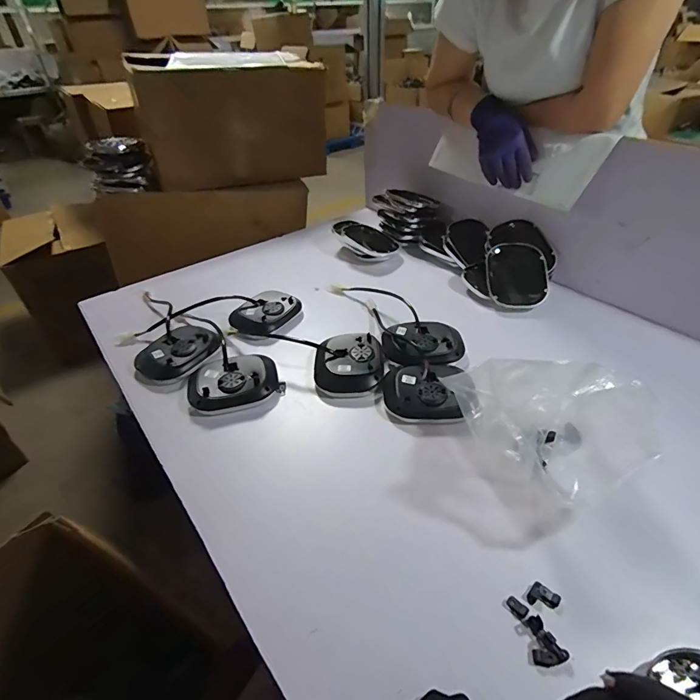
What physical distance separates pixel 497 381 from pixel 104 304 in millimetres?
822

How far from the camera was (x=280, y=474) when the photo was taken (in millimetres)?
549

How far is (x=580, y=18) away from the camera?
60.9cm

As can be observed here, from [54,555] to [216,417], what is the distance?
0.43 meters

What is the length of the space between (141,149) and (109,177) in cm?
11.1

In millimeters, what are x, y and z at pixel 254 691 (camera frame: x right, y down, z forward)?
(-123, 443, 529)

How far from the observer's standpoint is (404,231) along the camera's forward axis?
3.362 ft

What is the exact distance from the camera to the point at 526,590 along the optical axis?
1.387 ft

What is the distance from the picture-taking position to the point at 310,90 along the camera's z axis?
1154 millimetres

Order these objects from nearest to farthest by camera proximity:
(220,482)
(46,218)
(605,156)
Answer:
(220,482), (605,156), (46,218)

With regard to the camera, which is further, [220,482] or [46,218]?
[46,218]

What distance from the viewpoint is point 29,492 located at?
1.33 meters

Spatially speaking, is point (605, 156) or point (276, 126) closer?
point (605, 156)

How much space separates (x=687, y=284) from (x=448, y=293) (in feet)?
1.33

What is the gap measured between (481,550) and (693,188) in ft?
2.16

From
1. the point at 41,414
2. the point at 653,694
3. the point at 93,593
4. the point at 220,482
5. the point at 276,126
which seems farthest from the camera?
the point at 41,414

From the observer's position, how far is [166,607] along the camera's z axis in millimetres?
790

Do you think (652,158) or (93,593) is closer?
(652,158)

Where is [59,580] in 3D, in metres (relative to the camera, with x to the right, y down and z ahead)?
(-0.519, 0.412, 0.728)

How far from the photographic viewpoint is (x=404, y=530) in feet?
1.60

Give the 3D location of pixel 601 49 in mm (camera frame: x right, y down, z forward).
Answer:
(383, -458, 621)

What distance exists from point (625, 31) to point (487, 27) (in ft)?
0.75

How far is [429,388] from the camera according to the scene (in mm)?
611
